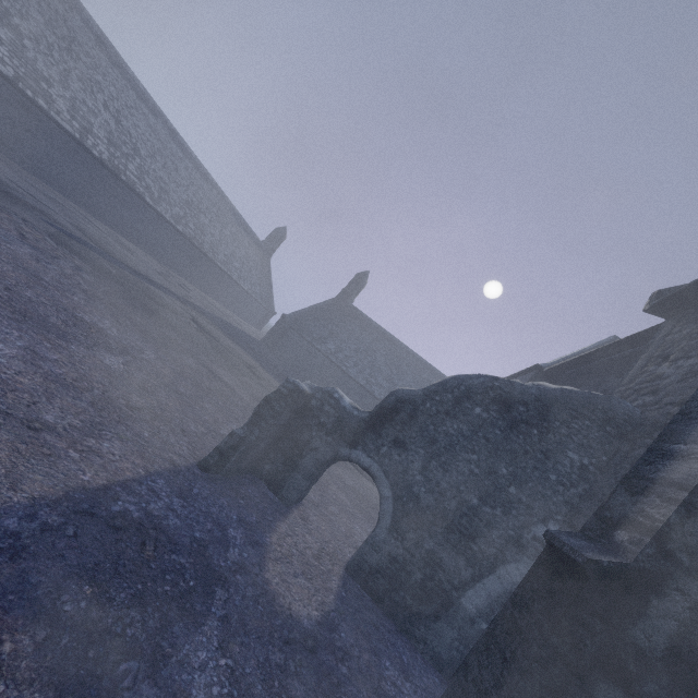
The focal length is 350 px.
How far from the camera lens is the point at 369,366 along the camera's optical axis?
3164 centimetres

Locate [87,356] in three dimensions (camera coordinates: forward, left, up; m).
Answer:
(5.20, 3.89, -0.11)

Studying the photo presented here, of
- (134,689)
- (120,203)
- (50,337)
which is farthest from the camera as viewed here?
(120,203)

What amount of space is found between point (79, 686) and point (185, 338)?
999 cm

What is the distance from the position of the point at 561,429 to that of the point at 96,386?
21.5 feet

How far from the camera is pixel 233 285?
3659 centimetres

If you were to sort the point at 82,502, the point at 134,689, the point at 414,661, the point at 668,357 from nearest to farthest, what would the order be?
the point at 134,689 < the point at 82,502 < the point at 414,661 < the point at 668,357

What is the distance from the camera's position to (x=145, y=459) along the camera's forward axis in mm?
4031

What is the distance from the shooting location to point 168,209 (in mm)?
25938

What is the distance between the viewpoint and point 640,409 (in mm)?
5137

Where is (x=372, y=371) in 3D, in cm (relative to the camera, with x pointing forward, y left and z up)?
(3136, -211, -201)

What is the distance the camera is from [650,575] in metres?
1.90

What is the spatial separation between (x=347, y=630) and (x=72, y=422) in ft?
12.5

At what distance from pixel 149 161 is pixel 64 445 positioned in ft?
92.0

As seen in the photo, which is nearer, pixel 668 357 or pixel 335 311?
pixel 668 357

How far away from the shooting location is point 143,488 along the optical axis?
11.8 ft

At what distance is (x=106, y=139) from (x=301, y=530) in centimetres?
2549

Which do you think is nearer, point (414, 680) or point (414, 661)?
point (414, 680)

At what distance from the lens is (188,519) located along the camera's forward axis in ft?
12.0

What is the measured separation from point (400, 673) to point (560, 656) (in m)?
3.05

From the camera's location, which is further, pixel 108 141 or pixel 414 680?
pixel 108 141

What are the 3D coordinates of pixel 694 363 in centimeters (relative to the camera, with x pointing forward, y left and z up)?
(478, -473, -20)

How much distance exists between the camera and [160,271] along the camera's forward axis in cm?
2248
